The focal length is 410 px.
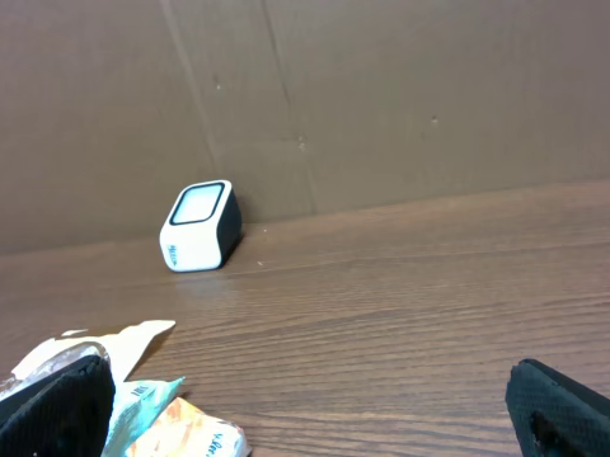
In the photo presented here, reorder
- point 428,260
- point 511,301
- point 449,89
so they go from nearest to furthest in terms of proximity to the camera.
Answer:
point 511,301 → point 428,260 → point 449,89

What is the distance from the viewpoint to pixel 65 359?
1.462 feet

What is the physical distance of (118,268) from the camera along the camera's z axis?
65.7 cm

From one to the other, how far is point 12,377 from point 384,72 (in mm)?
573

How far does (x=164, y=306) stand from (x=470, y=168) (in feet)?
1.500

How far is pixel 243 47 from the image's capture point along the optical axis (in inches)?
22.68

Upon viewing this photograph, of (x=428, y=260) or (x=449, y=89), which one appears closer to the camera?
(x=428, y=260)

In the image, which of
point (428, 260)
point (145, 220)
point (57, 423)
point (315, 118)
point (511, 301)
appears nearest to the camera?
point (57, 423)

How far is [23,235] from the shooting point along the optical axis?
85.3 centimetres

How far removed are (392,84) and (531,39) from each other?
0.575ft

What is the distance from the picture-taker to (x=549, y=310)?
0.349 m

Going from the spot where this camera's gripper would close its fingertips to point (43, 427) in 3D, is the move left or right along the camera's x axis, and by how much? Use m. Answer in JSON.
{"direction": "left", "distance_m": 0.048}

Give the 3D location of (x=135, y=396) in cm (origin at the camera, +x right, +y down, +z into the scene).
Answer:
(-14.1, 14.0, 34.5)

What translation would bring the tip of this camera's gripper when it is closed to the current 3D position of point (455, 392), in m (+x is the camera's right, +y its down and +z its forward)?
(0.109, 0.086, 0.204)

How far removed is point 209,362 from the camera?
39.9cm

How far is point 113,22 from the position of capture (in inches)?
23.61

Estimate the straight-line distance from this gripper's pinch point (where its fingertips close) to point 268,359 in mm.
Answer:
302

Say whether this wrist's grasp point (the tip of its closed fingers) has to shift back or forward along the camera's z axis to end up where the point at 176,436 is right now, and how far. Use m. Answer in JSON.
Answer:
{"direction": "forward", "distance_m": 0.197}

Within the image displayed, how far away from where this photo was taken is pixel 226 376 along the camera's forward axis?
376 mm

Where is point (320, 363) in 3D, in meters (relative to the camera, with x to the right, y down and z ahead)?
(0.014, 0.119, 0.362)

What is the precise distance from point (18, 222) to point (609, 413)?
0.999 meters

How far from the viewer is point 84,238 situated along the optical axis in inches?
32.20

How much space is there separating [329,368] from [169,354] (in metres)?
0.175

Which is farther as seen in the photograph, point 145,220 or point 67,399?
point 145,220

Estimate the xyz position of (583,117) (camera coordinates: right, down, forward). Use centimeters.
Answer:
(36.3, -14.5, 52.3)

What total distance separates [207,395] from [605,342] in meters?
0.323

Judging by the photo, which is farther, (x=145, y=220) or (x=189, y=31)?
(x=145, y=220)
